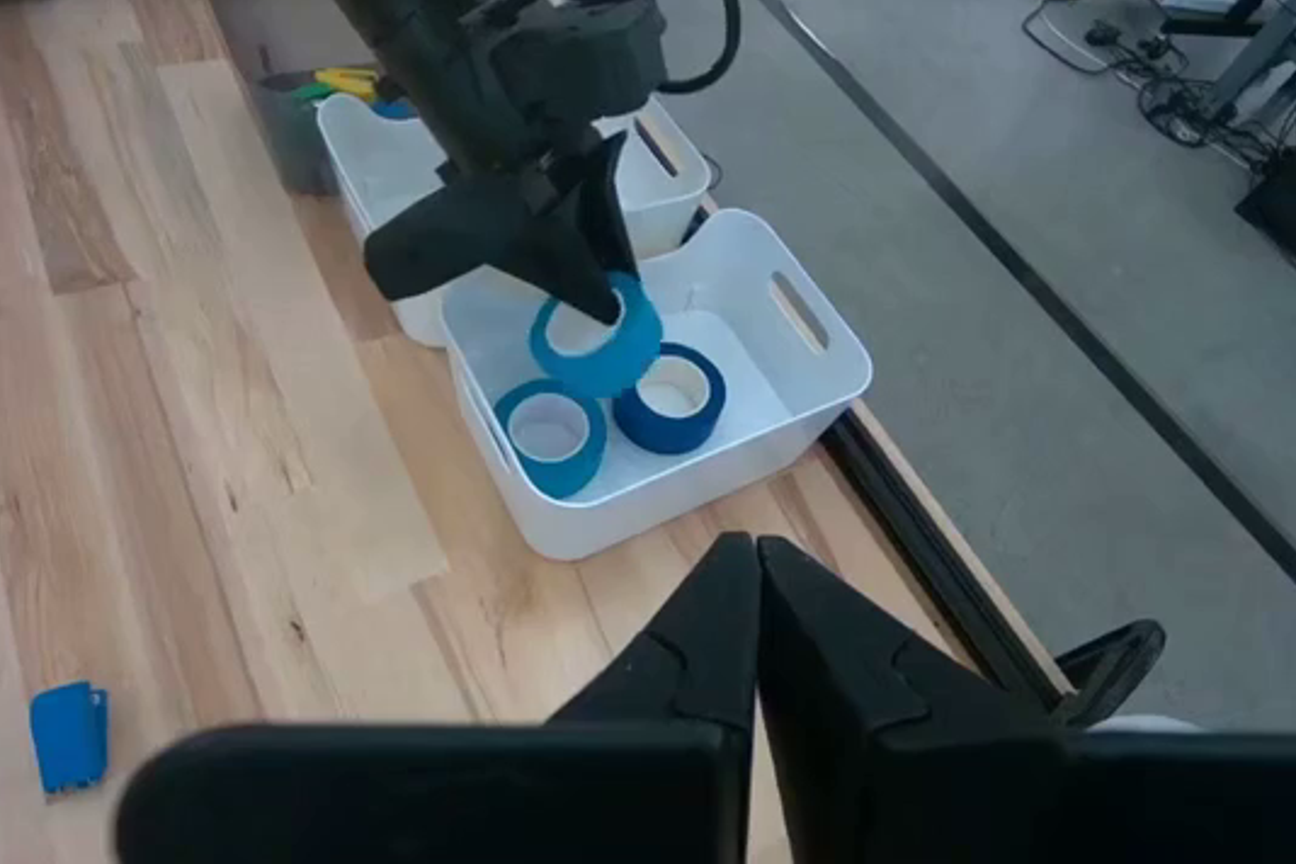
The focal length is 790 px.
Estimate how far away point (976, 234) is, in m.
1.992
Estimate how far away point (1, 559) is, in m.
0.349
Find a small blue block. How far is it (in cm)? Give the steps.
Location: (74, 705)
Edge pixels: (67, 685), (67, 789)
Span in the image = 789 - 685 = 104 px
Actual span ≈ 3.9 cm
Distance = focal length * actual span / span in the image = 790 * 3.9 / 104 = 29.6 cm
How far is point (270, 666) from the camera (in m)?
0.350
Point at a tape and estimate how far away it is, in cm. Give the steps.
Location: (671, 406)
Edge pixels: (641, 445), (710, 360)
Span in the image = sqrt((710 - 641)^2 + (445 - 360)^2) = 109 px
Actual span ≈ 6.3 cm
Distance = focal length * actual span / span in the image = 790 * 6.3 / 109 = 45.7 cm
